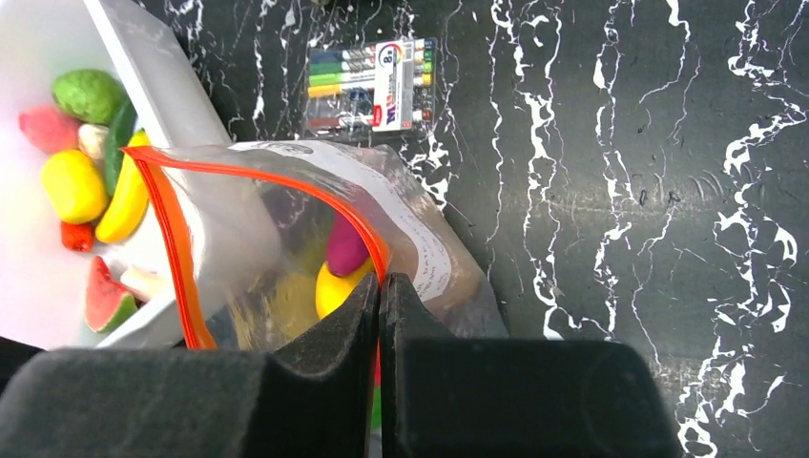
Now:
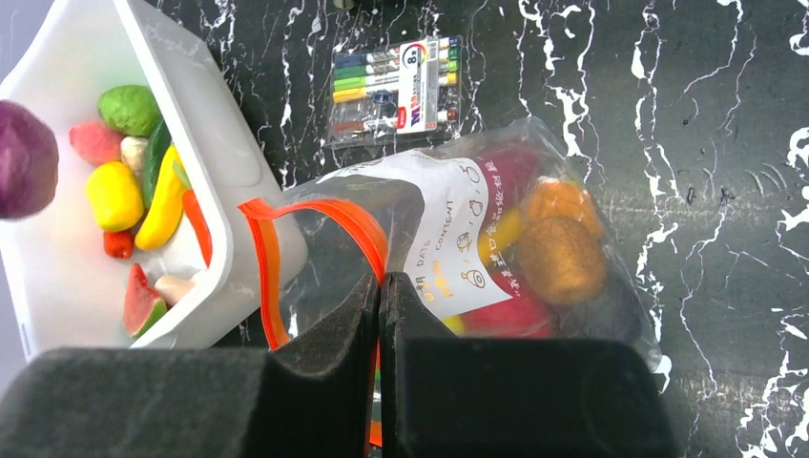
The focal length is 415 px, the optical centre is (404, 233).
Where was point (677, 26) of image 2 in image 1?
[634, 41]
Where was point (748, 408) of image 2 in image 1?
[686, 386]
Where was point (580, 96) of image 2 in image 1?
[547, 102]
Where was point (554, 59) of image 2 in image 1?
[524, 66]
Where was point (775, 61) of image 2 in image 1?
[715, 79]
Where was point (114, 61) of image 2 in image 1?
[71, 43]
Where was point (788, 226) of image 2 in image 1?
[723, 226]
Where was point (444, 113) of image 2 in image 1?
[418, 112]
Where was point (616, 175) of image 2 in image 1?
[578, 177]
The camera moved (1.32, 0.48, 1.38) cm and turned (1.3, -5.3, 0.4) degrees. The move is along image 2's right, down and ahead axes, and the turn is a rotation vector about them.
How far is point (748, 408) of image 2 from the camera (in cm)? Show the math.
Match in image 1: (686, 386)
Lens distortion: small
Corrected for the turn = (686, 386) rotated by (-1.3, 5.3, -0.4) degrees = (750, 406)
Shift in x = 750 - 748 = 2 px, too small to triangulate
Estimated depth ≈ 28.4 cm
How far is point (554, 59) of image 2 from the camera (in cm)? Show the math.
Match in image 1: (524, 66)
Lens distortion: small
Corrected for the turn = (524, 66) rotated by (-1.3, 5.3, -0.4) degrees = (564, 71)
Shift in y = 71 - 59 = 12 px
Pixels from centre = 71 - 233 = -162 px
Depth = (focal length · move down - pixels from centre · move ahead) / shift = (415 · 0.48 - (-162) · 1.38) / 12 = (199.2 - (-223.56)) / 12 = 422.76 / 12 = 35.2 cm
